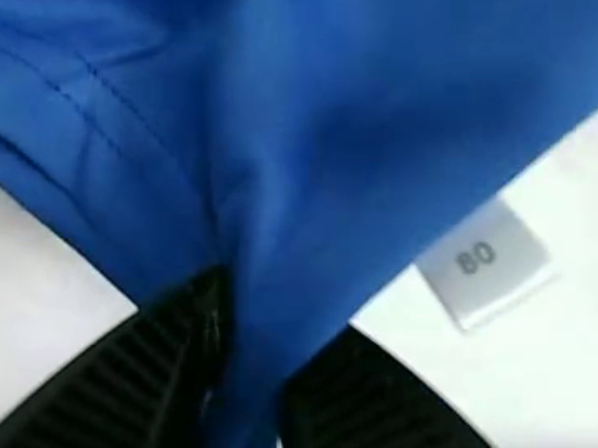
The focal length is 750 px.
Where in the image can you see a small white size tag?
(483, 265)

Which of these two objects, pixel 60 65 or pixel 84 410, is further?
pixel 60 65

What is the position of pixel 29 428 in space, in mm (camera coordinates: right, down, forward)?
(-33, 25, 93)

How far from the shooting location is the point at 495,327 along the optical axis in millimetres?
210

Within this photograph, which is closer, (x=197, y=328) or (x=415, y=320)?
(x=197, y=328)

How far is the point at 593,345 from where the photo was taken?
0.695ft

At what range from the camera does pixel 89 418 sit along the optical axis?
0.10 m

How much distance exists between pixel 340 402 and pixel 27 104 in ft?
0.36

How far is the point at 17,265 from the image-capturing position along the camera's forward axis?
0.20m

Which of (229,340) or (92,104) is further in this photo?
(92,104)

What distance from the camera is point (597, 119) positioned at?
0.18 meters

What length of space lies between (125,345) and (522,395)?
14.4 centimetres

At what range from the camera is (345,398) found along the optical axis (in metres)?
0.10

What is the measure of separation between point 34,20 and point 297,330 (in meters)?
0.10

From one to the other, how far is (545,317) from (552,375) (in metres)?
0.02

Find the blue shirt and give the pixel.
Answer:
(300, 37)

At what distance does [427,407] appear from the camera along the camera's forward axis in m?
0.10

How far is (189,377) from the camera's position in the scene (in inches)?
4.33

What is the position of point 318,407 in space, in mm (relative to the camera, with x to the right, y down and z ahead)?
(3, 24, 101)
